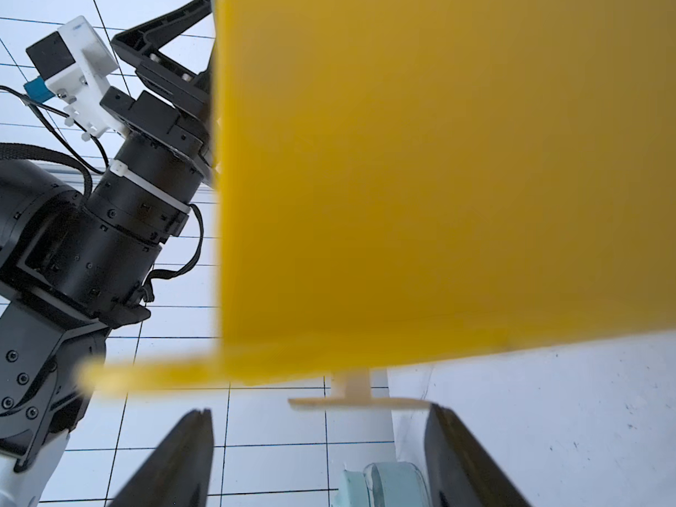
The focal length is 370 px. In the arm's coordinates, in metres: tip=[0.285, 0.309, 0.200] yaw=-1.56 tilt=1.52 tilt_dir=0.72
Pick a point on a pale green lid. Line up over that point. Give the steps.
Pale green lid: pixel (354, 506)
Where the gripper would land: right of the picture
Error right in the picture: about -0.426 m
Error up in the picture: about -0.118 m
Picture right, in the arm's axes = (cos(yaw), sin(yaw)) = (cos(-1.56), sin(-1.56)) = (0.011, -1.000)
Picture up, in the arm's axes = (-sin(yaw), cos(yaw)) = (1.000, 0.011)
Move = error right * picture right + error up * picture up = -0.426 * (0.011, -1.000) + (-0.118) * (1.000, 0.011) = (-0.123, 0.425) m
Target = tip + move = (0.285, 0.309) + (-0.123, 0.425) = (0.162, 0.734) m
Length of the move = sqrt((-0.123)^2 + 0.425^2) = 0.442 m
Lined up to begin with (within 0.02 m)? 0.442 >= 0.02, so no
